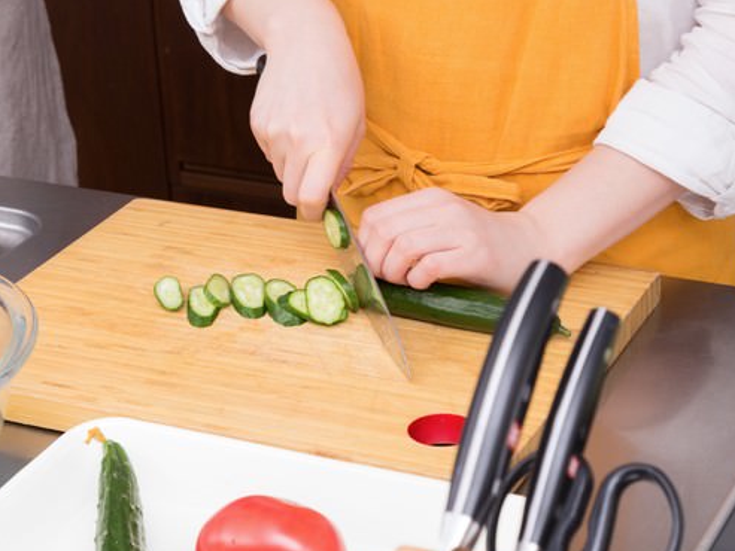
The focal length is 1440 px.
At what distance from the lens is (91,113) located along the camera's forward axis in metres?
3.35

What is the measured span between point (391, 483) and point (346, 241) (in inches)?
16.3

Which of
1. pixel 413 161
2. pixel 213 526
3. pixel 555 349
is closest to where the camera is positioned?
pixel 213 526

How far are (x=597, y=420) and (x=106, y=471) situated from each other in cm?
39

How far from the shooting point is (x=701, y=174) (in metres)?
1.34

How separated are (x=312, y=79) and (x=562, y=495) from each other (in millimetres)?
835

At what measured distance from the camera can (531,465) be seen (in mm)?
652

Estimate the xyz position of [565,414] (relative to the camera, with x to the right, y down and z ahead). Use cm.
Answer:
(8, 6, 59)

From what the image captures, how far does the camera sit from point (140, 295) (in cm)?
137

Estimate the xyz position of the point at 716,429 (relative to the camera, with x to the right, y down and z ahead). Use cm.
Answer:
(27, 12, 115)

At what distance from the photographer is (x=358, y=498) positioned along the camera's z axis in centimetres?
102

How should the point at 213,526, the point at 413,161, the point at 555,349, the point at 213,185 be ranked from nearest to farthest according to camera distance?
the point at 213,526
the point at 555,349
the point at 413,161
the point at 213,185

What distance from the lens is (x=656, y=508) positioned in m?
1.04

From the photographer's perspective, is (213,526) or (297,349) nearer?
(213,526)

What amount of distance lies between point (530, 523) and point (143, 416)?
0.62 metres

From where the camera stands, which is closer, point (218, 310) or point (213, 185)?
point (218, 310)

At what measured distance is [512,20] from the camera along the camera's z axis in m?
1.44

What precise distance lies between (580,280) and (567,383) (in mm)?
805

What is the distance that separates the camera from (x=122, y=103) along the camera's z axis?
3304 mm

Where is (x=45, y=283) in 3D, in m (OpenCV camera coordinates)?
(-0.31, 0.01, 1.39)

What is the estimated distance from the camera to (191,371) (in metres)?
1.24

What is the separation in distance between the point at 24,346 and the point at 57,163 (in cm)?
122

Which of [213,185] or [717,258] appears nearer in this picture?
[717,258]
